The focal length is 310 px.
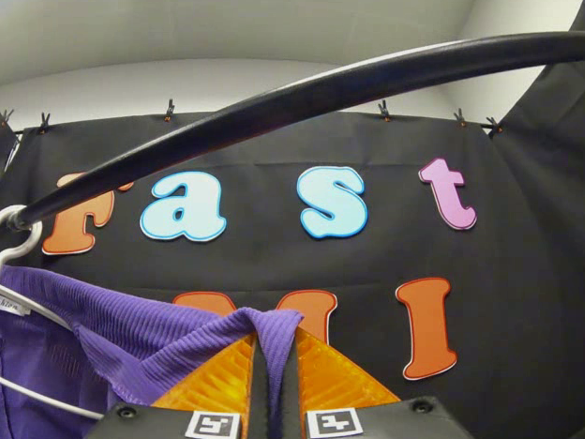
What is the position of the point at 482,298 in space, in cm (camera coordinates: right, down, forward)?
(55.7, 27.3, 73.2)

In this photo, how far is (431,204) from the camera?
880 mm

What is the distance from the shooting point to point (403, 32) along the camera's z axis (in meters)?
1.949

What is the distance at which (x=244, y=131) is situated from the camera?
0.379 feet

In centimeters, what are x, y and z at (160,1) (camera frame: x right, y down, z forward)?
(-86.5, -165.1, 137.1)

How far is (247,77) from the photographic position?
6.735ft

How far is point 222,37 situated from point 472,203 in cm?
210.6

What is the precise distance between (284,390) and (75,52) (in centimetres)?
273.0

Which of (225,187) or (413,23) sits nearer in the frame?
(225,187)

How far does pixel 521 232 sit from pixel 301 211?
2.630ft

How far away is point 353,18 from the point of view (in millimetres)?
1798

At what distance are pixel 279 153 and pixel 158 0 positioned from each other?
1684 millimetres

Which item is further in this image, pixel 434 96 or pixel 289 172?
pixel 434 96

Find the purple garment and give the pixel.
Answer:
(62, 340)

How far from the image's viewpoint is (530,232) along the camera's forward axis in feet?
2.797

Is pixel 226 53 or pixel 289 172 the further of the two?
pixel 226 53

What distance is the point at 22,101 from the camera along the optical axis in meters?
1.554

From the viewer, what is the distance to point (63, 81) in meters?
1.701
